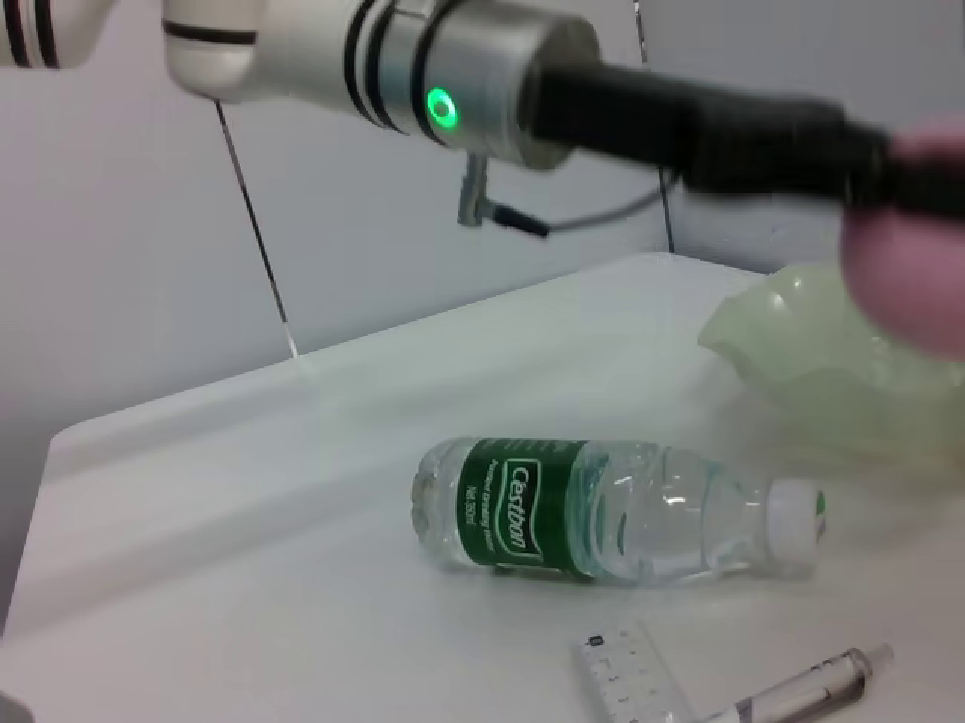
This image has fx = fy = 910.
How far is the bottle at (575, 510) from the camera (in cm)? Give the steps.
Actual size ≈ 18.0 cm
Edge pixels: (411, 505), (824, 520)
Apparent size = √((824 - 411)² + (520 - 505)²) = 413 px
Distance = focal length · actual size / apparent size = 910 · 18.0 / 413 = 39.7 cm
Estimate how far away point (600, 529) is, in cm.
37.5
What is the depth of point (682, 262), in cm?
88.8
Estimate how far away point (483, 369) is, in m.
0.708
